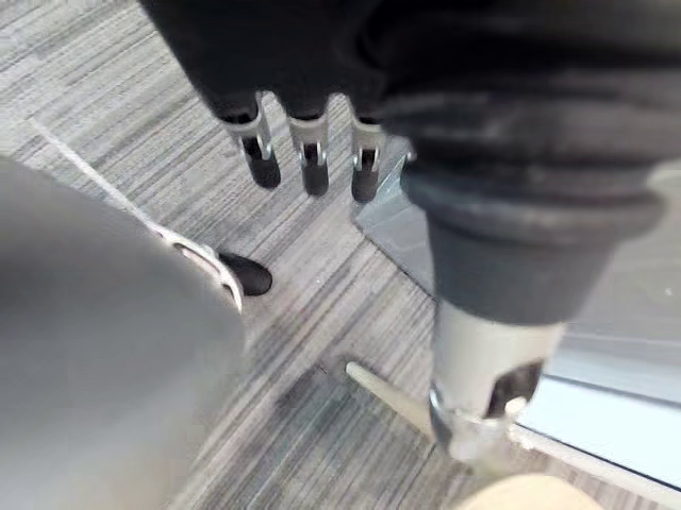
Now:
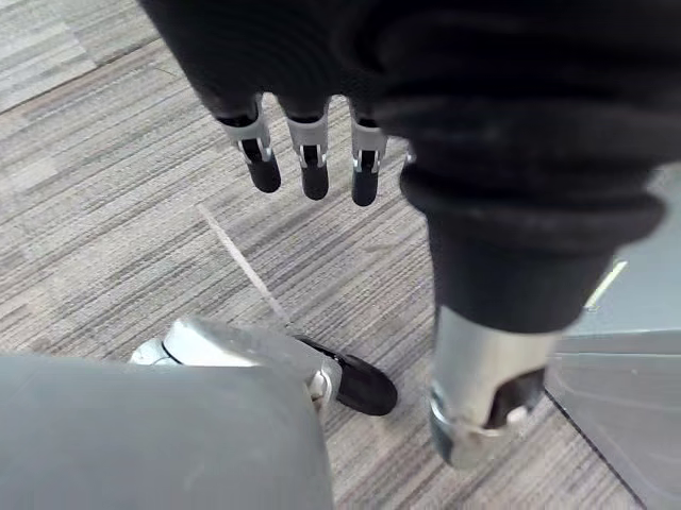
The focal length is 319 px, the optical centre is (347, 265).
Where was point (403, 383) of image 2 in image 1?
[277, 267]
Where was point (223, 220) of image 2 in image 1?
[62, 133]
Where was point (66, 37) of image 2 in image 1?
out of view
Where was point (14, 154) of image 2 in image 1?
out of view
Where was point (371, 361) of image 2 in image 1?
[246, 254]
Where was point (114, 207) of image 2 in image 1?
out of view
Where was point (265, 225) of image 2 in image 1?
[111, 135]
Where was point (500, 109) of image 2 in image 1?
on the gripper
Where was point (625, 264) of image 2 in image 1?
hidden
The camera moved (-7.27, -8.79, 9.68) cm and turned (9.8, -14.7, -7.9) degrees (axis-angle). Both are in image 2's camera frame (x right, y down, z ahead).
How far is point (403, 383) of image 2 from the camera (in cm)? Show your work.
Match in image 1: (277, 267)
Lens distortion: small
Without the rotation = (277, 267) rotated by (-9.8, 14.7, 7.9) degrees = (356, 318)
Disparity in y = 318 - 383 = -65 px
Pixels from centre = 318 - 265 = 53 px
Depth = (focal length × move down - pixels from centre × move ahead) / disparity = (319 × (-8.79) - 53 × 9.68) / (-65) = (-2804.01 - 513.04) / (-65) = -3317.05 / (-65) = 51.0 cm
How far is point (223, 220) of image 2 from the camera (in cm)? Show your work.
Match in image 1: (62, 133)
Lens distortion: small
Without the rotation = (62, 133) rotated by (-9.8, 14.7, 7.9) degrees = (206, 183)
Disparity in y = 183 - 220 = -37 px
Pixels from centre = 183 - 265 = -82 px
Depth = (focal length × move down - pixels from centre × move ahead) / disparity = (319 × (-8.79) - (-82) × 9.68) / (-37) = (-2804.01 - (-793.76)) / (-37) = -2010.25 / (-37) = 54.3 cm
